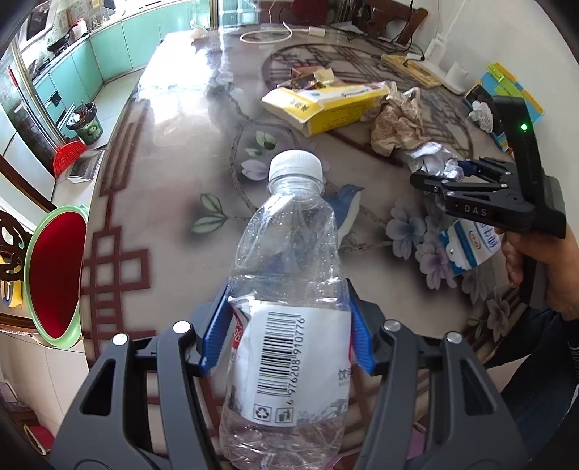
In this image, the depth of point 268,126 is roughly 9 inches.
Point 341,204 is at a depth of 8 inches.
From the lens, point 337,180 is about 9 inches away.
